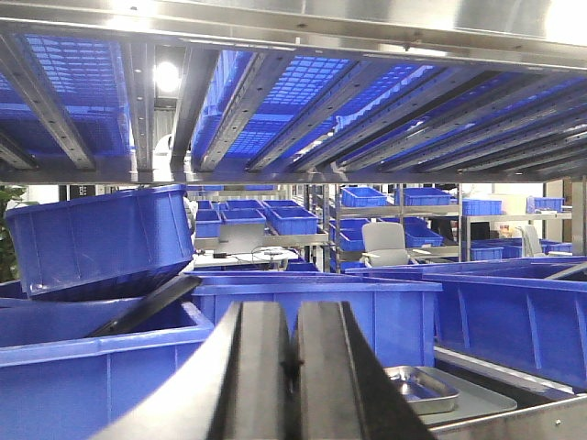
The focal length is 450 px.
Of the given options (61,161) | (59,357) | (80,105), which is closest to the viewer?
(59,357)

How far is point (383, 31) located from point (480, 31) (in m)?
0.13

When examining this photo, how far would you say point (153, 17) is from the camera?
48.4 centimetres

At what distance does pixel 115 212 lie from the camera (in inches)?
37.57

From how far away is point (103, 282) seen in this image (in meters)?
0.93

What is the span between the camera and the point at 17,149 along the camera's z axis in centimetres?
105.3

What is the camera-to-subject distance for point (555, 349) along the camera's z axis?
75.6 cm

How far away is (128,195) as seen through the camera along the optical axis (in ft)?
3.08

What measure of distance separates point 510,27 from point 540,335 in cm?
51.5

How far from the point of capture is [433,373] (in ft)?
2.54

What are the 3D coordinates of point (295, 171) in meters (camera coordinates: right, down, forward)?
(0.042, -0.086, 1.427)

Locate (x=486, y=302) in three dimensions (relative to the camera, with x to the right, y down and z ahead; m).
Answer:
(0.399, 0.204, 0.891)

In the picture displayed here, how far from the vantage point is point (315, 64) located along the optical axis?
67.5cm

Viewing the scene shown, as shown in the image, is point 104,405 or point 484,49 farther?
point 484,49

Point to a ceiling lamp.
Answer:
(166, 75)

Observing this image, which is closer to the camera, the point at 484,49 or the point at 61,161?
the point at 484,49

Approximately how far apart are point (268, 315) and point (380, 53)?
0.52 m

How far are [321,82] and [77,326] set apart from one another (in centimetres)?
63.4
